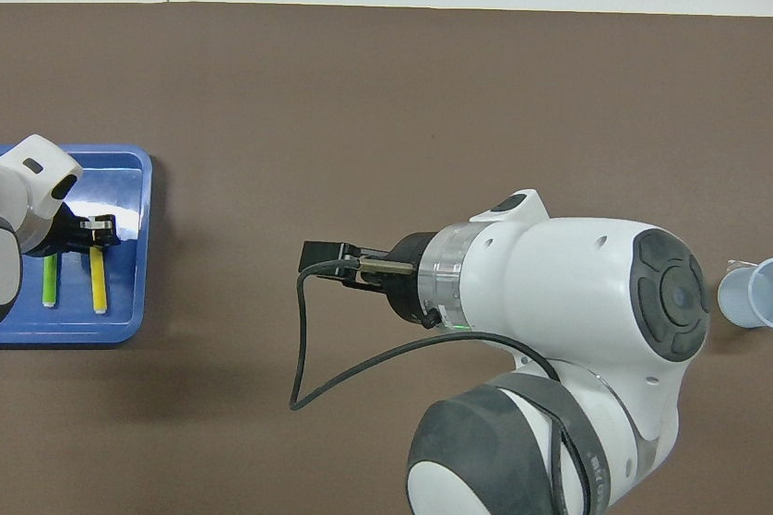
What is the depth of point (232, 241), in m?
0.884
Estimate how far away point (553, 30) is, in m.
0.933
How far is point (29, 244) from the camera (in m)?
0.679
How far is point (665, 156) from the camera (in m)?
0.906
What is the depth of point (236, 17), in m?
0.925
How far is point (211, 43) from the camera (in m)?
0.925
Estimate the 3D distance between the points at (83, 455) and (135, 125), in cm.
45.1
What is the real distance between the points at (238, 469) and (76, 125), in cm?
53.4
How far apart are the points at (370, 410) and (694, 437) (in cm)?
43.9
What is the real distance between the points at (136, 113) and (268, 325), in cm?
35.8
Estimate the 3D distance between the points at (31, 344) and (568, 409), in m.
0.788
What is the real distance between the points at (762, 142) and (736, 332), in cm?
27.9
